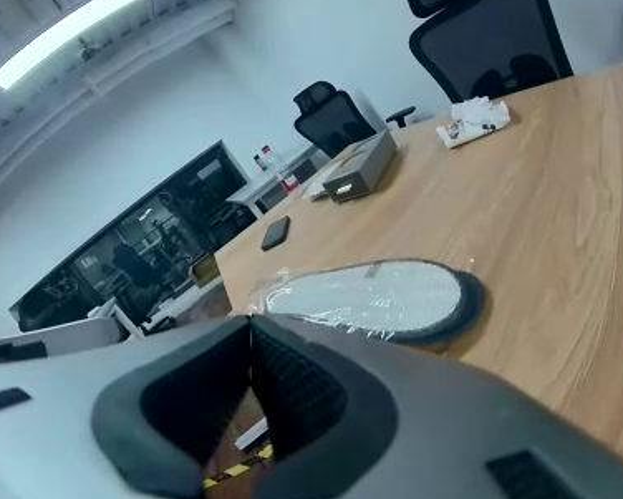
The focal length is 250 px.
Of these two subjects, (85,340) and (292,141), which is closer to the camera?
(85,340)

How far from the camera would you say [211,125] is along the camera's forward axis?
2.521 metres

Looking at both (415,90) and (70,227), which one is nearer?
(415,90)

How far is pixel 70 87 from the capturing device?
4.290 feet

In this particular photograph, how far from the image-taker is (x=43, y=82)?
1242mm

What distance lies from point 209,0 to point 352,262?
2.860 meters

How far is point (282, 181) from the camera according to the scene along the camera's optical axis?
3.074 feet

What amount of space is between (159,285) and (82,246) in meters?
1.102

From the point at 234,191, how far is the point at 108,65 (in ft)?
6.559

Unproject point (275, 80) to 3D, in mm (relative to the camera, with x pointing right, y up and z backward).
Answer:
(-314, 1807, -2294)

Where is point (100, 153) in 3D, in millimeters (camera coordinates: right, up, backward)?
(-2376, 1023, -2047)

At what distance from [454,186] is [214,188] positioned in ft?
9.435

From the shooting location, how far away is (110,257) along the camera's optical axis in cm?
248.7

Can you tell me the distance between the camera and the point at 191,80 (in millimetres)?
2291

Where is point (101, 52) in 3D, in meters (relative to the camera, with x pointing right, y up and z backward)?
(-2.170, 2.068, -1.525)

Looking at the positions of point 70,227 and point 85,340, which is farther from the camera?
point 70,227

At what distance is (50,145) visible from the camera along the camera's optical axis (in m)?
1.736

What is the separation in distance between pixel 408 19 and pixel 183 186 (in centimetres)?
272.5

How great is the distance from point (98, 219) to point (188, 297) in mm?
1460

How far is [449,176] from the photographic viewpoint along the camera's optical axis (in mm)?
439

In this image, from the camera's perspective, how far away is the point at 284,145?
289.6 centimetres

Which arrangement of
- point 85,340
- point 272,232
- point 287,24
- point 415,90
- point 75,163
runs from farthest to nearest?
1. point 75,163
2. point 287,24
3. point 415,90
4. point 272,232
5. point 85,340

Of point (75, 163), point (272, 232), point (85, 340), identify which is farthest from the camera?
point (75, 163)
